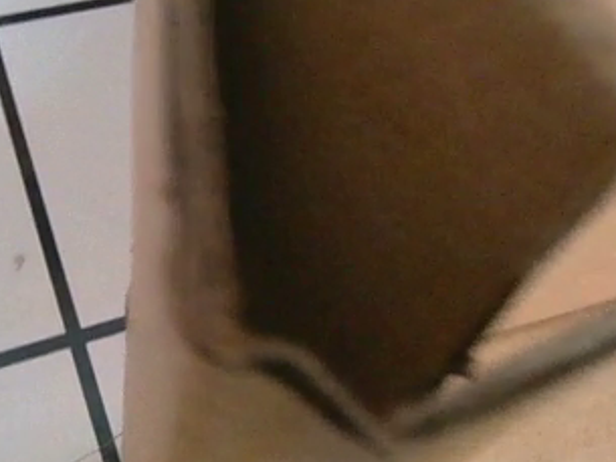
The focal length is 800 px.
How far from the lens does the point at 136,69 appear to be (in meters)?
0.224

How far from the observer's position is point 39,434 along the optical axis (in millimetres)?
183

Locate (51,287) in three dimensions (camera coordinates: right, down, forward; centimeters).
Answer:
(-6.5, 1.4, 19.9)

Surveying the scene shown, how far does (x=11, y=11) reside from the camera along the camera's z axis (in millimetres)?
230

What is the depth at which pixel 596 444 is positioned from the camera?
0.214 meters

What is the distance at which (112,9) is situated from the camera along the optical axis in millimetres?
238

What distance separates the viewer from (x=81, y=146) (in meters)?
0.217

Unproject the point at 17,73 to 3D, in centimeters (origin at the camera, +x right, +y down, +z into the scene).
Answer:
(-8.3, -4.5, 22.2)

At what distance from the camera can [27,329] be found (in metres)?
0.193

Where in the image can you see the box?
(380, 99)

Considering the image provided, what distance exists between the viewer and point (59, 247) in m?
0.203
